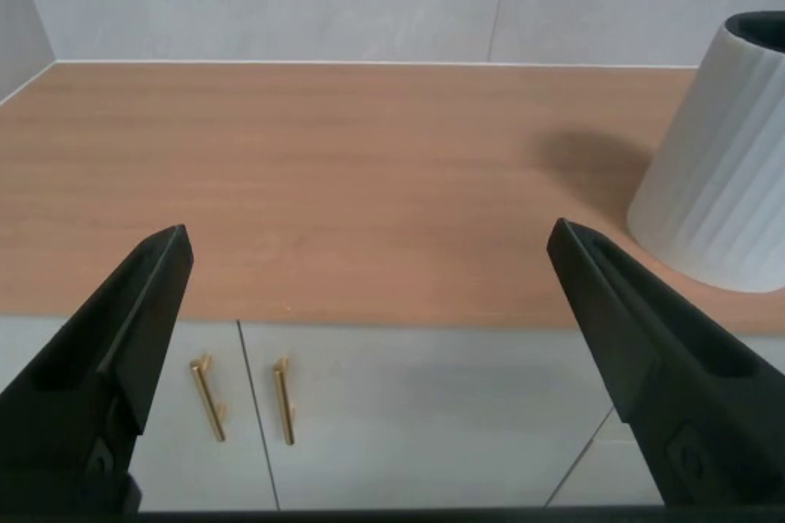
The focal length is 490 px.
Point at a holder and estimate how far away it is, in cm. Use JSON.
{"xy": [741, 151], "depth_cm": 38.8}
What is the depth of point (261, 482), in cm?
74.6
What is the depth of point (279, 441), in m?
0.64
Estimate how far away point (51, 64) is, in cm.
86.4
